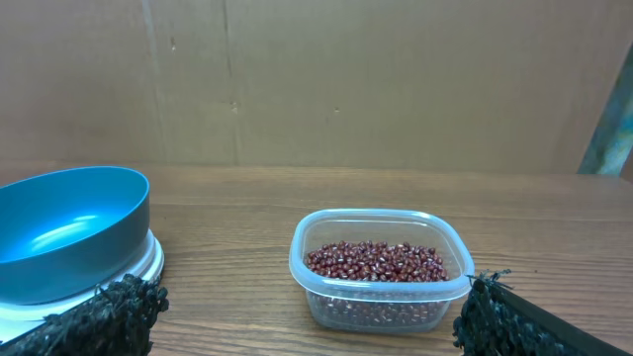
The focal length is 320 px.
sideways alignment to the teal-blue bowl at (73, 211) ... 28.2 cm to the left
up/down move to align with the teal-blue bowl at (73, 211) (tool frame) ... 12.0 cm down
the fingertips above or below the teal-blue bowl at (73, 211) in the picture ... below
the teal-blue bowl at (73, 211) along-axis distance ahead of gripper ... 24.7 cm
